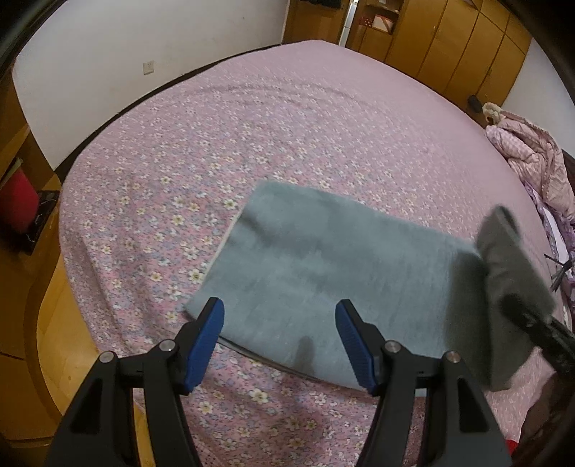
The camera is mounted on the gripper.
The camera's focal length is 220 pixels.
| 3D dist the point at <350, 176> to the point at <350, 153> (meters) | 0.05 |
| shallower of the point at <350, 176> and the point at <349, 388> | point at <349, 388> |
| the point at <349, 388> to the point at <322, 317> straight line (meters) | 0.07 |
| depth at the point at <322, 317> (meters) | 0.16 |
| camera-to-point at <107, 293> distance (meters) | 0.15 |
| lens-to-point at <219, 418> distance (meters) | 0.12 |
| the point at <167, 264> vs the point at <350, 153> nearer | point at <167, 264> |
